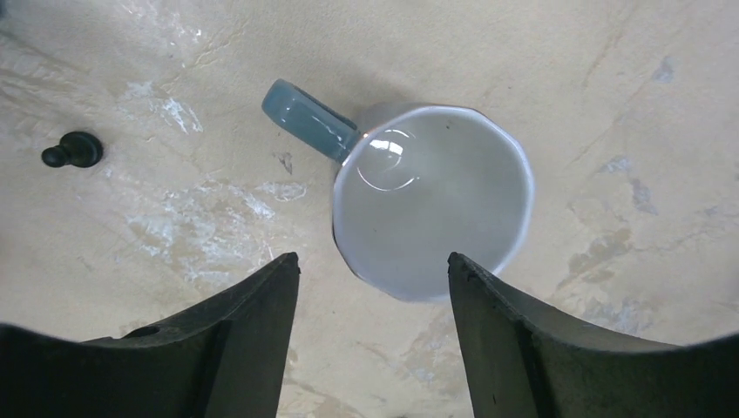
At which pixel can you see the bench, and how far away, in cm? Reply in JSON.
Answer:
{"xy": [610, 87], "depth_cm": 26.3}

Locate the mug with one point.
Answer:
(431, 200)

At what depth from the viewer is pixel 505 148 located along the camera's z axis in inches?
5.75

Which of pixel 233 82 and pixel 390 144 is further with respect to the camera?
pixel 390 144

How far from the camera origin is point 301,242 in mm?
265

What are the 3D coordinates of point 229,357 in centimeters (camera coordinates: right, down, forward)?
(-3.4, 3.4, 8.8)

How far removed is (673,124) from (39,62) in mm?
415

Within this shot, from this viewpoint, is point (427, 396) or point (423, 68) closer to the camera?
point (423, 68)

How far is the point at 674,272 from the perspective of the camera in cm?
33.1

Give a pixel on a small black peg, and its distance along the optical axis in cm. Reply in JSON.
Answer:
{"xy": [72, 149], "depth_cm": 21.3}

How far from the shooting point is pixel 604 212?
0.297 meters

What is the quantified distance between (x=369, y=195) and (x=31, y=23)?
208 mm

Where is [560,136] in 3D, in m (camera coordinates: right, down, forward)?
(0.132, -0.056, 0.270)

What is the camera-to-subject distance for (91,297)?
0.255 metres

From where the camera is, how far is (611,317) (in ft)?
1.105

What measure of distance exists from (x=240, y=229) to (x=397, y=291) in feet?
0.464

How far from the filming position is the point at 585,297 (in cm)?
32.4

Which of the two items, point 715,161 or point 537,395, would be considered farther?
point 715,161

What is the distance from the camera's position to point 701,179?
0.302 meters

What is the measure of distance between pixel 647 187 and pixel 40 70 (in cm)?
41.4
